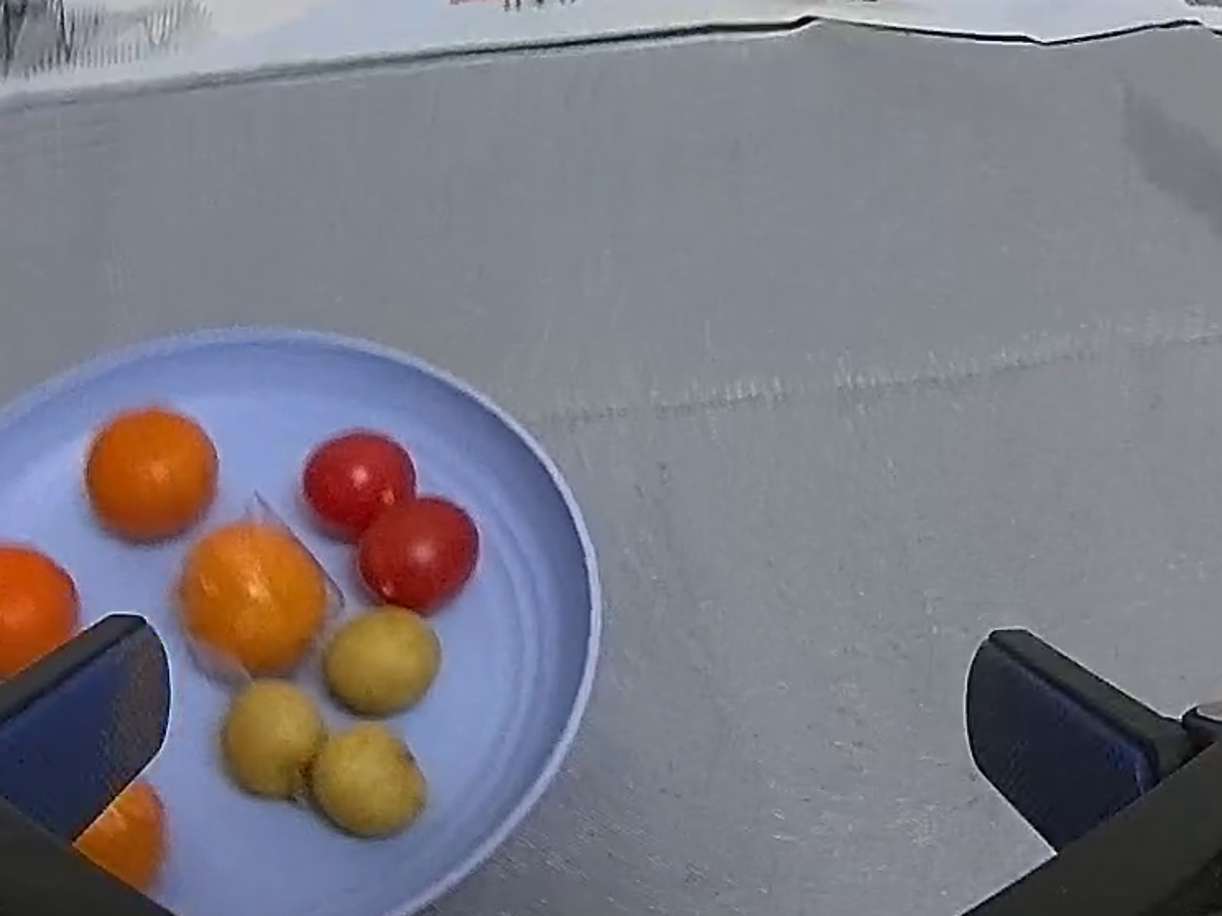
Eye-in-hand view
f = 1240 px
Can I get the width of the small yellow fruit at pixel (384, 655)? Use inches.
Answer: 1.2
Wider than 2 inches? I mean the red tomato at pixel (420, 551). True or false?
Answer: false
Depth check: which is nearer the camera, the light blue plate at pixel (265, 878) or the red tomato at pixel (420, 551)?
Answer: light blue plate
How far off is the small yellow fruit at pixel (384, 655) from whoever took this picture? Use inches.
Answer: 11.8
